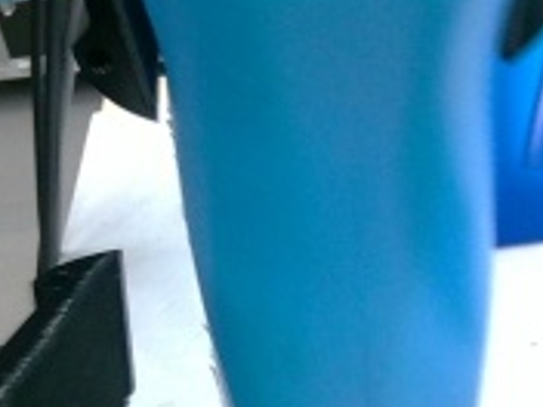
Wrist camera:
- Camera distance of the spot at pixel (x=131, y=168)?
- Around 43.6 centimeters.
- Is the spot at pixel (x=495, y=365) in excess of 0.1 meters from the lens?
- Yes.
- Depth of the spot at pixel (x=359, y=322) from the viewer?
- Around 7.9 centimeters.
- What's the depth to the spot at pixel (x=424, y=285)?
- Around 7.9 centimeters.
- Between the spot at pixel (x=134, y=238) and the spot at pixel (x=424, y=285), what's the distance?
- Around 30.9 centimeters.
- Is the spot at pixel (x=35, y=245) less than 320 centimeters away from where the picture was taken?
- Yes.
